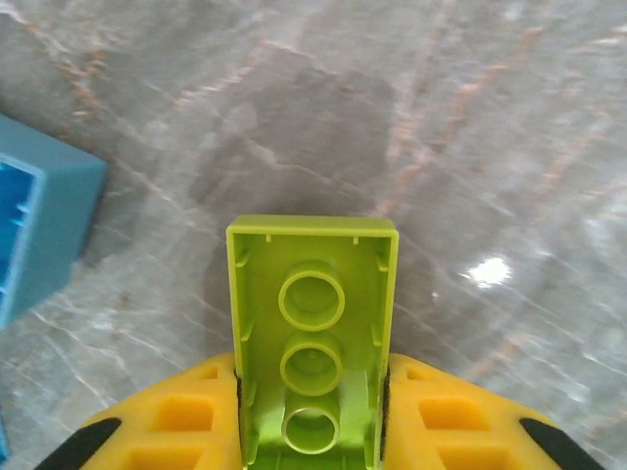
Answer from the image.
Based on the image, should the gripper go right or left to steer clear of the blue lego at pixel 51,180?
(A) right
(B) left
A
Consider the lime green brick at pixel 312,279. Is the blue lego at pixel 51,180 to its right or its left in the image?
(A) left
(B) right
A
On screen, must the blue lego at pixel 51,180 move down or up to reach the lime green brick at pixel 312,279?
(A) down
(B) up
A
